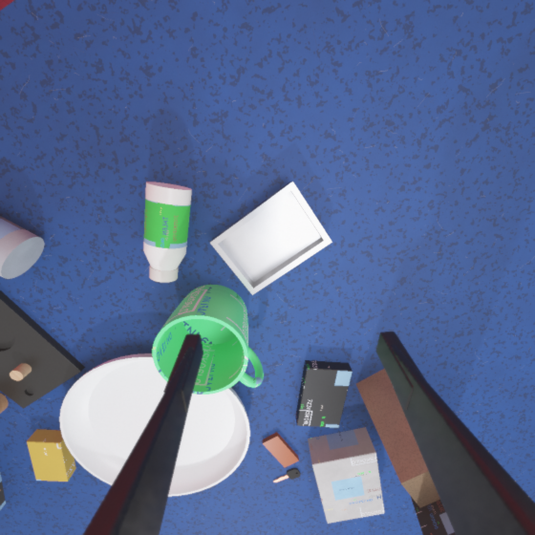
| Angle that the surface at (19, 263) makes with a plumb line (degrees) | 0° |
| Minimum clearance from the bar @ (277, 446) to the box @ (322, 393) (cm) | 4 centimeters |
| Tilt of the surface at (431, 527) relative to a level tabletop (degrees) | 57° |
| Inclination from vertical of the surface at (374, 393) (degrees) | 0° |
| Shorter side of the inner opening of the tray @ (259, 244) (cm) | 7 centimeters |
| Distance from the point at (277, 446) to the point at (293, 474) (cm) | 8 centimeters |
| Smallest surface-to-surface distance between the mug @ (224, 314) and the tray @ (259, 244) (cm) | 2 centimeters |
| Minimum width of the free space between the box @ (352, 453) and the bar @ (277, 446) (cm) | 2 centimeters |
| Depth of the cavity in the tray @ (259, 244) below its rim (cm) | 2 centimeters |
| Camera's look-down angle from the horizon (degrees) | 71° |
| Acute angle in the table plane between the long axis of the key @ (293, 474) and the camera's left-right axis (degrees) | 27° |
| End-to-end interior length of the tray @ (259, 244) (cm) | 10 centimeters |
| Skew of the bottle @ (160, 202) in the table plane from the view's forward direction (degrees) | 15° |
